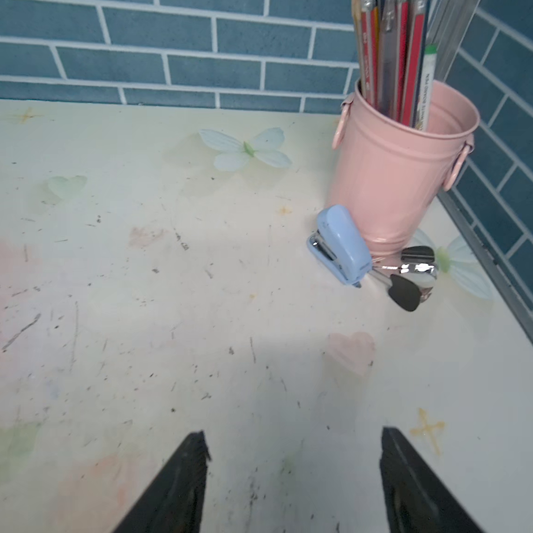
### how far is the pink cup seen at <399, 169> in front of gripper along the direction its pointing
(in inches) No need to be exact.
approx. 7 inches

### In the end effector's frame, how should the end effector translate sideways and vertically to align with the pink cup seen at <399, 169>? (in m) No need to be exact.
right: 0.08 meters, up: 0.04 meters

